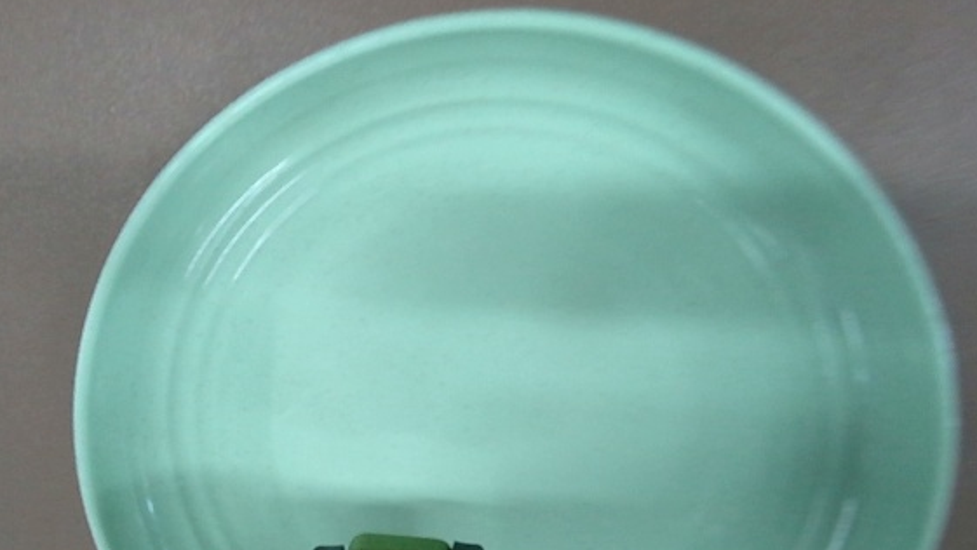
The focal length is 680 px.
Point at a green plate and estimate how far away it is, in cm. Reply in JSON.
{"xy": [535, 277], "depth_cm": 16.5}
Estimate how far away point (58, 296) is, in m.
0.178
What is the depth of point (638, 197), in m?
0.158
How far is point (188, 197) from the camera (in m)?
0.147
